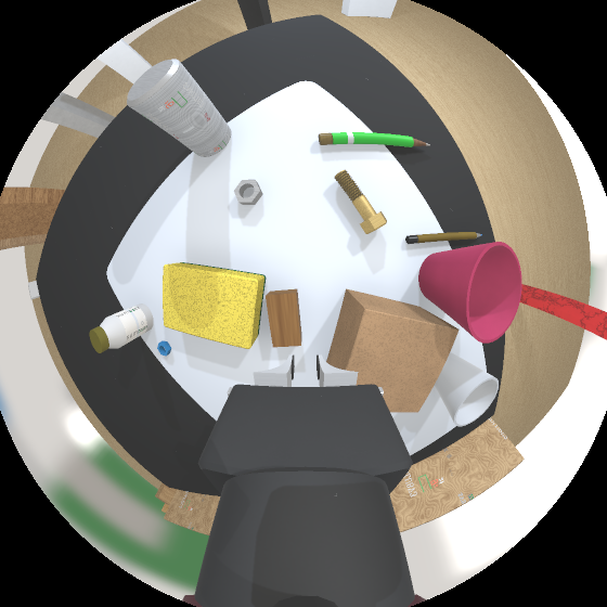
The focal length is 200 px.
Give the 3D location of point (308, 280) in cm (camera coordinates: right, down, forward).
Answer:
(0.5, -2.5, 21.5)

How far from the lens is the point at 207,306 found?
0.187 metres

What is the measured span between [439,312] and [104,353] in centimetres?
60.8

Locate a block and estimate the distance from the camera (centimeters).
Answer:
(284, 318), 20.2 centimeters

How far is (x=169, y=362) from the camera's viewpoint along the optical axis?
0.825 ft

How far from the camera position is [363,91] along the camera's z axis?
14.8 cm

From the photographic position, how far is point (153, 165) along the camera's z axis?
18.0 cm

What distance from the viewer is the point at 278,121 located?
167mm

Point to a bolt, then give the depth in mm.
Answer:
(361, 203), 174 mm

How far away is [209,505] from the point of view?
15.37 inches

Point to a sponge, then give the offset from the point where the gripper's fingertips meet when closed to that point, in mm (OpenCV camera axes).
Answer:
(212, 302), offset (-92, -45, 34)

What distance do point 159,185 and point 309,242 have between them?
0.732ft

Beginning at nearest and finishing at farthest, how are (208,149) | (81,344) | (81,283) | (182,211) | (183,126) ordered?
1. (183,126)
2. (208,149)
3. (182,211)
4. (81,283)
5. (81,344)

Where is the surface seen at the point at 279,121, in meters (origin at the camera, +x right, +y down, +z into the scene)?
(-0.029, -0.216, 0.167)

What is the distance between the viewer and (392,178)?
7.14 inches

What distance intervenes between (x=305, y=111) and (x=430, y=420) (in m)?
0.509

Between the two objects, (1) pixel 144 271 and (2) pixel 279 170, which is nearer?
(2) pixel 279 170

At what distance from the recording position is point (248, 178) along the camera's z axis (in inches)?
7.39

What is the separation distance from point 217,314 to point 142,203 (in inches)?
8.27

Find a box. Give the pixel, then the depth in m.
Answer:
[391, 347], 0.144 m

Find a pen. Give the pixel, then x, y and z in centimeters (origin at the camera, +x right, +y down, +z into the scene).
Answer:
(441, 236), at (16.1, -7.8, 18.6)

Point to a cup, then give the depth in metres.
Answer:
(486, 289), 0.154 metres

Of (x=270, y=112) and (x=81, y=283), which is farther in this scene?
(x=81, y=283)
